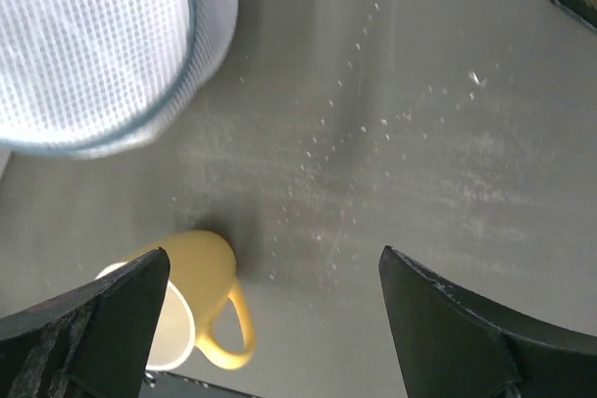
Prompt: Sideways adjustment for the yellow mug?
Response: left 5.4 cm

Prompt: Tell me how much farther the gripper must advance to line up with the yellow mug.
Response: 5.6 cm

